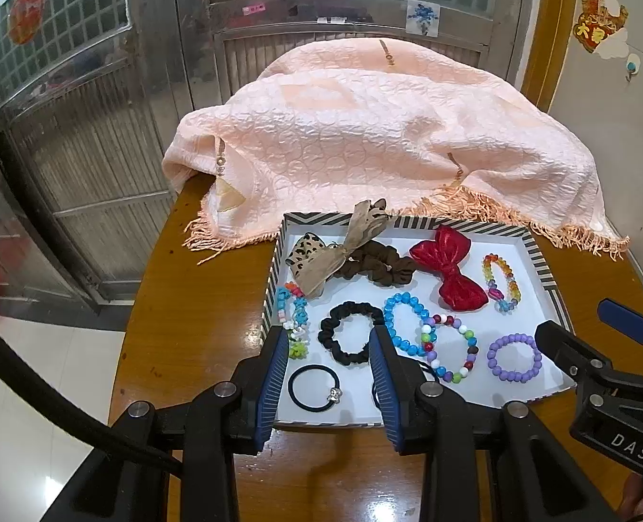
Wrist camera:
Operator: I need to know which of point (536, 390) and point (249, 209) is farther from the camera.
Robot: Point (249, 209).
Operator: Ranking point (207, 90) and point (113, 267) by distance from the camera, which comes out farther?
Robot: Point (113, 267).
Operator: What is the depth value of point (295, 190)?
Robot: 409 mm.
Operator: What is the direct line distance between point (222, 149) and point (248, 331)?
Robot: 214 mm.
